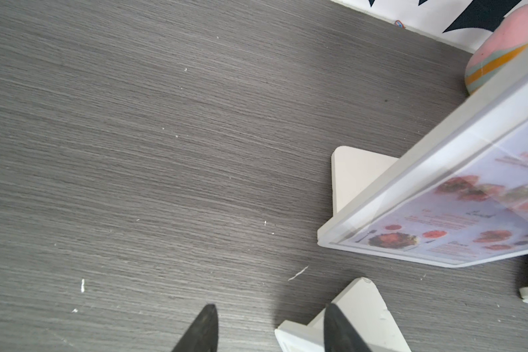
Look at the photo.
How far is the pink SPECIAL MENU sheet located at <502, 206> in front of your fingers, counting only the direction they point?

Approximately 5.1 cm.

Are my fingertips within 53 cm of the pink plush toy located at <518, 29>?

Yes.

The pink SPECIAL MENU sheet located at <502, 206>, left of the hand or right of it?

Right.

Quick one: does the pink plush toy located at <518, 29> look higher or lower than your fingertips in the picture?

Higher.

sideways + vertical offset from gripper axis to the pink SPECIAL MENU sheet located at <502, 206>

Right by 13.9 cm / up by 2.1 cm.

